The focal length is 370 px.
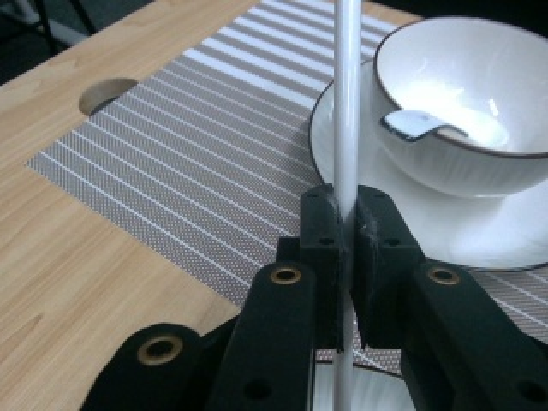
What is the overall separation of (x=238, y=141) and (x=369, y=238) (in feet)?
0.642

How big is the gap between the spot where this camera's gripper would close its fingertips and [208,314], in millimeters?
109

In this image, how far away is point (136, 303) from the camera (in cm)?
20.0

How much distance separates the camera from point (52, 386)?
17.9 centimetres

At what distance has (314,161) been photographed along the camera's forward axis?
0.208 meters

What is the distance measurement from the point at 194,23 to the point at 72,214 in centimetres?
22.5

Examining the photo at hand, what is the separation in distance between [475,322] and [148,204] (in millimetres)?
212

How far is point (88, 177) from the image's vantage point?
0.254m

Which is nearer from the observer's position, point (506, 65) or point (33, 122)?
point (506, 65)

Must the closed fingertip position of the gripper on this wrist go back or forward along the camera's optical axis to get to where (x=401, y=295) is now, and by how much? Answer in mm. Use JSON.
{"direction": "back", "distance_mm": 35}

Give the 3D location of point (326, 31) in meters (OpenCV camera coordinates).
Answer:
(0.049, -0.163, 0.345)

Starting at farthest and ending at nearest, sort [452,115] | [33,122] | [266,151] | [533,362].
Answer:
1. [33,122]
2. [266,151]
3. [452,115]
4. [533,362]

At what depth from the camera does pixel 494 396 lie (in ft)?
0.146

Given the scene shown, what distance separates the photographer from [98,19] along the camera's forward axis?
1.556 metres

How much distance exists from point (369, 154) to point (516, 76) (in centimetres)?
9.7

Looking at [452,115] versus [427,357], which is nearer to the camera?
[427,357]

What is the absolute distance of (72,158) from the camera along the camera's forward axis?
0.870 ft

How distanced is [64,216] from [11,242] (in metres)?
0.030

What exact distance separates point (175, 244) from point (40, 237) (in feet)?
0.263

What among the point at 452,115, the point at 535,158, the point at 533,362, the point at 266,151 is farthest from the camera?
the point at 266,151

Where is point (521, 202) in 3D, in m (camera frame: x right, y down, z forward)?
(0.148, -0.002, 0.209)

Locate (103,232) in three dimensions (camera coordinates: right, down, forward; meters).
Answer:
(-0.099, 0.016, 0.228)

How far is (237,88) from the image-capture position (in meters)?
0.301

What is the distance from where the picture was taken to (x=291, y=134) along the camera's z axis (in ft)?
0.877

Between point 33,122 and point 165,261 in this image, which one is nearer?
point 165,261

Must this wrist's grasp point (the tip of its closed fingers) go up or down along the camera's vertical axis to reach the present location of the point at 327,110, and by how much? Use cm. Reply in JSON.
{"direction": "up", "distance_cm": 7.0}

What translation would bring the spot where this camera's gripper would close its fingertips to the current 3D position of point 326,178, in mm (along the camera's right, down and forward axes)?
(9, -22, 90)
